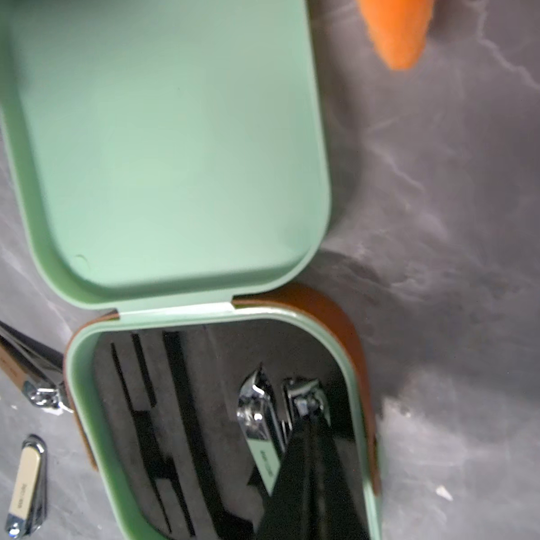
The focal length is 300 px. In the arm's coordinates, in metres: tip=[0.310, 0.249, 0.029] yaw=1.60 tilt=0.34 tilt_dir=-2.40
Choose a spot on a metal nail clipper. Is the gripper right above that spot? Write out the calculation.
Metal nail clipper: at (302, 396)
Spot straight below the gripper: (300, 425)
Error right in the image ≈ 0.000 m
Error up in the image ≈ 0.008 m
Image right, in the arm's axes = (cos(yaw), sin(yaw)) = (cos(1.60), sin(1.60)) = (-0.029, 1.000)
Image up, in the arm's axes = (-sin(yaw), cos(yaw)) = (-1.000, -0.029)
Move = error right * image right + error up * image up = 0.000 * (-0.029, 1.000) + 0.008 * (-1.000, -0.029) = (-0.008, 0.000) m
Goal = tip + move = (0.310, 0.249) + (-0.008, 0.000) = (0.302, 0.249) m
Length of the move = sqrt((-0.008)^2 + 0.000^2) = 0.008 m
Lined up (within 0.02 m)? 0.008 < 0.02, so yes
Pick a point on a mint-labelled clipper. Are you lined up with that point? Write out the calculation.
Mint-labelled clipper: at (259, 420)
Spot straight below the gripper: (300, 425)
Error right in the image ≈ -0.014 m
Error up in the image ≈ -0.002 m
Image right, in the arm's axes = (cos(yaw), sin(yaw)) = (cos(1.60), sin(1.60)) = (-0.029, 1.000)
Image up, in the arm's axes = (-sin(yaw), cos(yaw)) = (-1.000, -0.029)
Move = error right * image right + error up * image up = -0.014 * (-0.029, 1.000) + (-0.002) * (-1.000, -0.029) = (0.002, -0.014) m
Goal = tip + move = (0.310, 0.249) + (0.002, -0.014) = (0.312, 0.235) m
Length of the move = sqrt(0.002^2 + (-0.014)^2) = 0.014 m
Lined up (within 0.02 m)? 0.014 < 0.02, so yes
